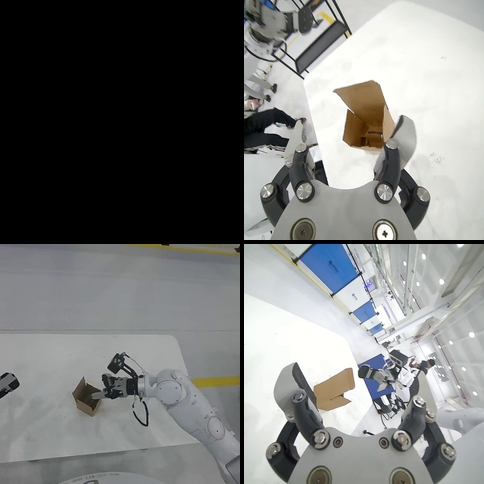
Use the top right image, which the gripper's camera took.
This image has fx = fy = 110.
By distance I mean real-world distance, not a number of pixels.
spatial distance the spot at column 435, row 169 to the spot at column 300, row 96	198 cm.
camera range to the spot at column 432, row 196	23 cm.
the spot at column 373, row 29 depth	47 cm.
